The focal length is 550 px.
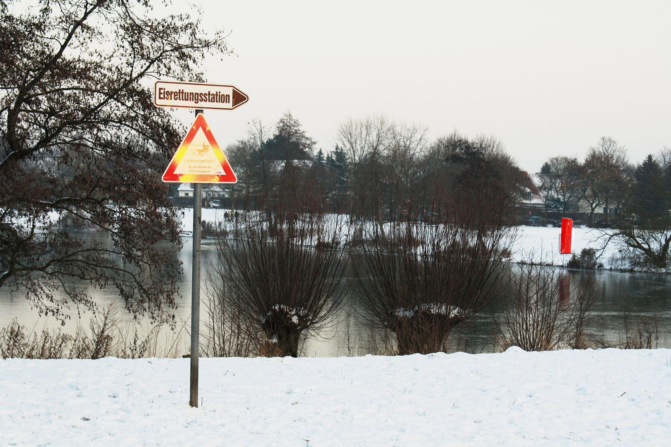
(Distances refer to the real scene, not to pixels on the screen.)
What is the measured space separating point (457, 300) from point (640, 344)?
401cm

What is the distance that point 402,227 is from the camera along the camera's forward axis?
13.2 meters

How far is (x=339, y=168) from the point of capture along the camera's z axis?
242ft

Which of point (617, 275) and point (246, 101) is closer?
point (246, 101)

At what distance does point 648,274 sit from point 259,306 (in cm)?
3022

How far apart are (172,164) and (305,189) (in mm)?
8218

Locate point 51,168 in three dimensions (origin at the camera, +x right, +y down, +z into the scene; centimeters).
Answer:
(-633, -124, 1230)

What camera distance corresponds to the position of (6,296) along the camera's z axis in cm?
2069

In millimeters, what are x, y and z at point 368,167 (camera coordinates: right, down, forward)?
(2839, -4900, 48094)

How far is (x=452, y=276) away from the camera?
13.1 meters

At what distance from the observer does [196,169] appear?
479 centimetres

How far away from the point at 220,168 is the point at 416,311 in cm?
915

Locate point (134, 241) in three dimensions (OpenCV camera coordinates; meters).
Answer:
(-4.47, 0.40, 12.23)

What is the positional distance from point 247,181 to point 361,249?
30.9 metres

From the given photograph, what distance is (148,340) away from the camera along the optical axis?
13000 mm

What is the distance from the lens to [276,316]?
12930 mm

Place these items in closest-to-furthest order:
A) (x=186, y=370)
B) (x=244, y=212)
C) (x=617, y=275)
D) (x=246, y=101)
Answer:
(x=246, y=101) → (x=186, y=370) → (x=244, y=212) → (x=617, y=275)

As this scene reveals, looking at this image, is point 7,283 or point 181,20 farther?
point 7,283

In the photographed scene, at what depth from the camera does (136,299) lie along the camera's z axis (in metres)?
12.7

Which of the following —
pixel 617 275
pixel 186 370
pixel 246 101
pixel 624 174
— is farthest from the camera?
pixel 624 174

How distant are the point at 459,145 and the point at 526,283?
34.3 m

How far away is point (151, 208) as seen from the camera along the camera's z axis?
1205 cm

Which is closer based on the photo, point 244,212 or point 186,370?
point 186,370
